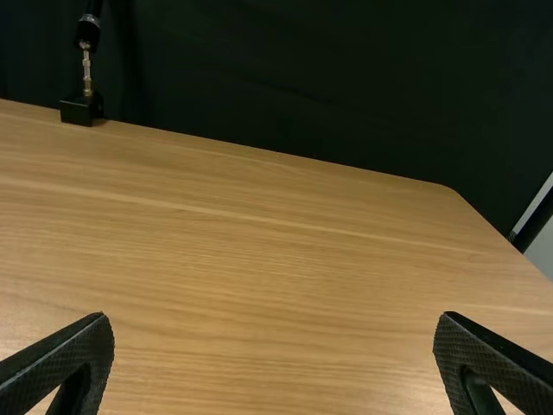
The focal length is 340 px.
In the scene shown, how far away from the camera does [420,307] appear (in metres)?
0.352

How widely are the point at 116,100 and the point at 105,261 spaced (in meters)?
0.469

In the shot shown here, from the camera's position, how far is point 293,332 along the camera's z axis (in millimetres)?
288

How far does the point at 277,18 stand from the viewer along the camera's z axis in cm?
59.1

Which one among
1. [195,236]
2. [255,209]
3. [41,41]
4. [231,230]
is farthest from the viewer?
[41,41]

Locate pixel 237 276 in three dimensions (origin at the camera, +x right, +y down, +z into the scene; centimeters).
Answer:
(-3.3, 6.6, 33.0)

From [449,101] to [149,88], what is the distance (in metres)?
0.592

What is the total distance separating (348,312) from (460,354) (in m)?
0.251

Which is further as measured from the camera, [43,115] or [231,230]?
[43,115]

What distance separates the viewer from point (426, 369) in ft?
0.939

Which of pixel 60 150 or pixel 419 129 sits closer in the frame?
pixel 60 150

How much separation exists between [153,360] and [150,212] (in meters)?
0.189

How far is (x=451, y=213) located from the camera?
1.885 ft

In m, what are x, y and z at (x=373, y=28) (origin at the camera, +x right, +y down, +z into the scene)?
(0.184, -0.324, 0.597)

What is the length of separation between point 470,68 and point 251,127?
1.420 feet

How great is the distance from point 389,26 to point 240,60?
27.5 centimetres

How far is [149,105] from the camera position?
2.188 feet

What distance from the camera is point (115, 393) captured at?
215mm

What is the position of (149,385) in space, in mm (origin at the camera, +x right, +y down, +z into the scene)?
(-82, 119, 224)

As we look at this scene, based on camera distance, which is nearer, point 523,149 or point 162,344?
point 162,344

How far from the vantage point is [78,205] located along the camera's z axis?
14.36 inches

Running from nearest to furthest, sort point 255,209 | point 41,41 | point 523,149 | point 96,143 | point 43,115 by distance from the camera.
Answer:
point 255,209
point 96,143
point 43,115
point 41,41
point 523,149

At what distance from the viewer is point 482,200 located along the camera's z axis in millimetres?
767
